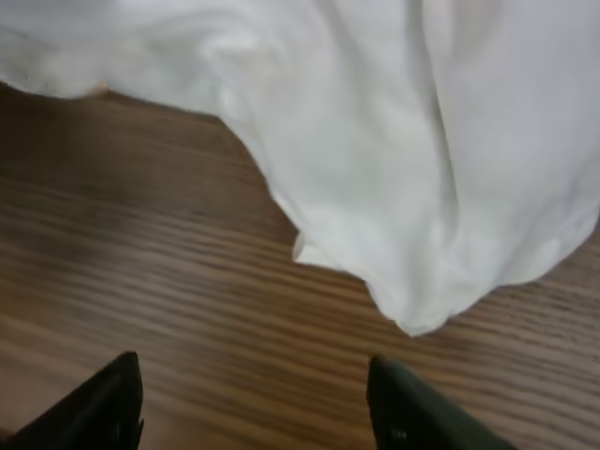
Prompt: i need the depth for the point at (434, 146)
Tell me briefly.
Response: From where the picture was taken, the point at (434, 146) is about 15.3 cm away.

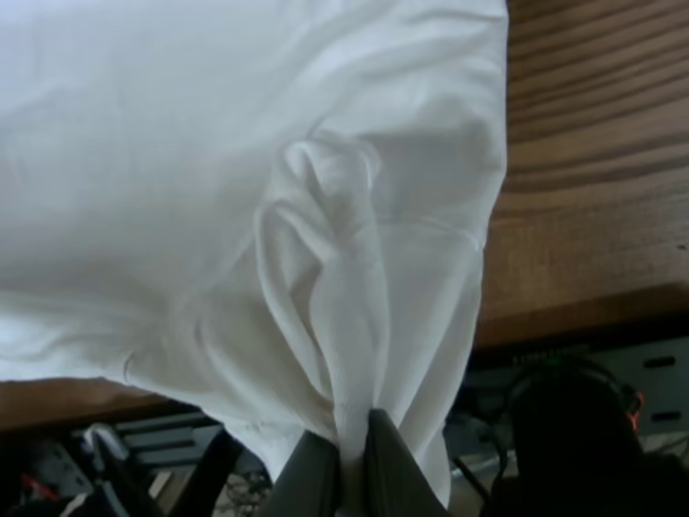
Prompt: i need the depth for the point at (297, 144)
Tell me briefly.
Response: From where the picture was taken, the point at (297, 144) is about 24.7 cm away.

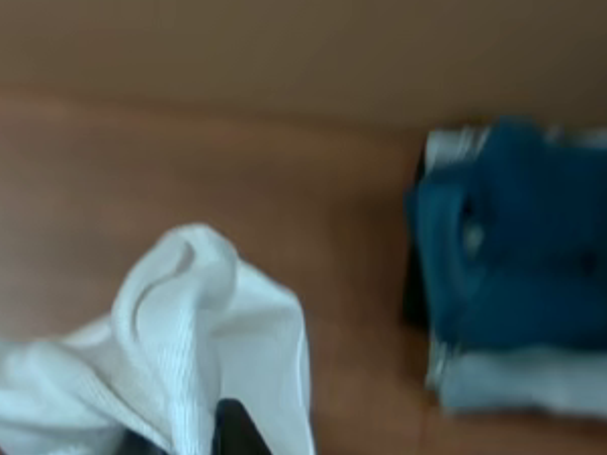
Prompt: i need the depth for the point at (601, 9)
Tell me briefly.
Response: From where the picture was taken, the point at (601, 9) is about 57.8 cm away.

